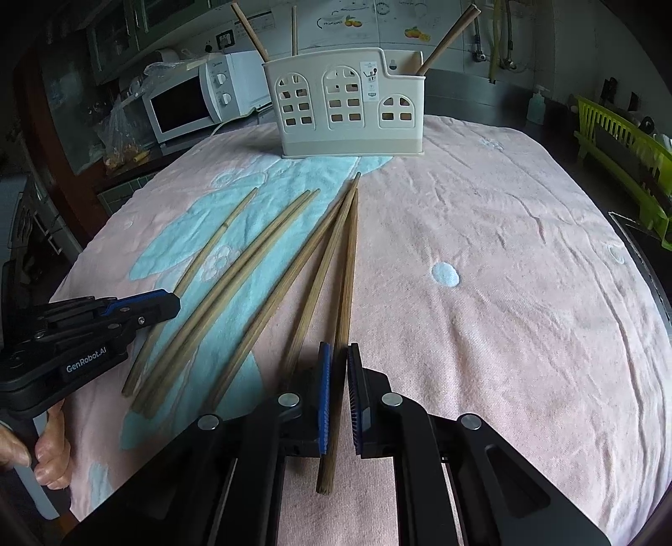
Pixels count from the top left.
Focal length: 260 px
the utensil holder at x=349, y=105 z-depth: 25.3 centimetres
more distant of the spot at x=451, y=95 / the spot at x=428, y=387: the spot at x=451, y=95
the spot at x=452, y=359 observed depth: 12.5 centimetres
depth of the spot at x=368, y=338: 14.1 centimetres
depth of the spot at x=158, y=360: 14.1 centimetres
